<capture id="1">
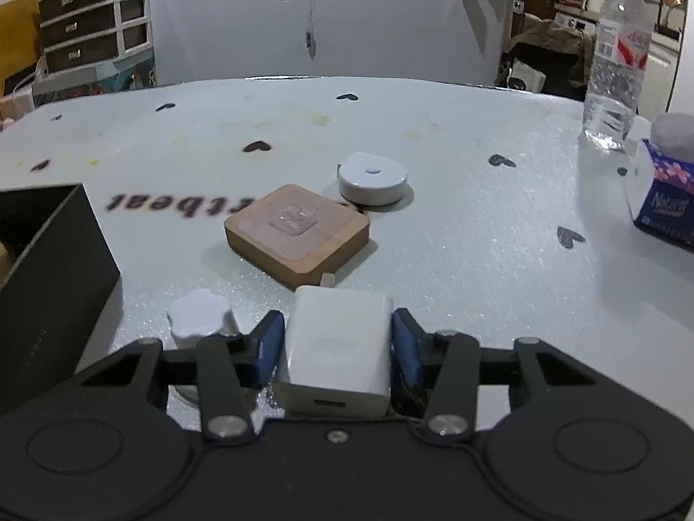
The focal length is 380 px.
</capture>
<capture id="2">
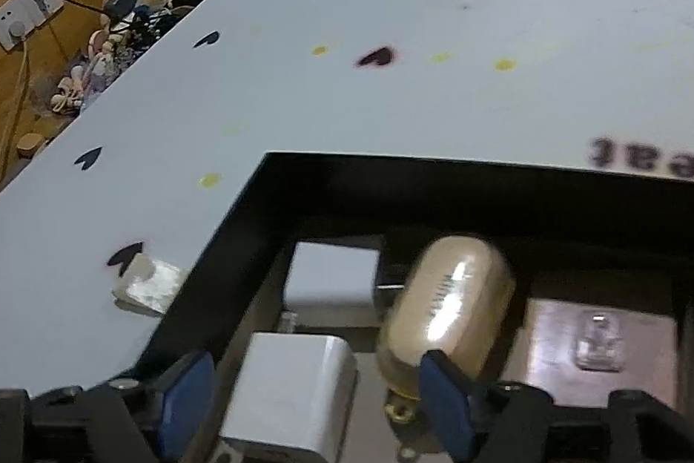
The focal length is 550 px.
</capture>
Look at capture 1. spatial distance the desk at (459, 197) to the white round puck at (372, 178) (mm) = 68
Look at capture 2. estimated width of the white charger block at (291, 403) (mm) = 48
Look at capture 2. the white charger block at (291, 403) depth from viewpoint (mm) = 205
